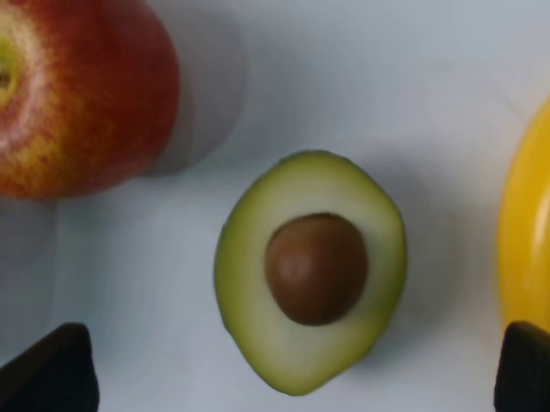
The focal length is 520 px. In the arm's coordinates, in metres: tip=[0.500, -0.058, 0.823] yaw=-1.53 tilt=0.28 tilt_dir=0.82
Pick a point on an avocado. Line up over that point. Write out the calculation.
Avocado: pixel (314, 275)
Going straight down, the gripper lands at: (308, 276)
Error right in the image ≈ 0.002 m
Error up in the image ≈ 0.001 m
Image right, in the arm's axes = (cos(yaw), sin(yaw)) = (cos(-1.53), sin(-1.53)) = (0.041, -0.999)
Image up, in the arm's axes = (-sin(yaw), cos(yaw)) = (0.999, 0.041)
Move = error right · image right + error up · image up = 0.002 · (0.041, -0.999) + 0.001 · (0.999, 0.041) = (0.001, -0.002) m
Target = tip + move = (0.500, -0.058) + (0.001, -0.002) = (0.501, -0.060) m
Length of the move = √(0.001² + (-0.002)²) = 0.002 m
Lined up already (within 0.02 m)? 0.002 < 0.02, so yes
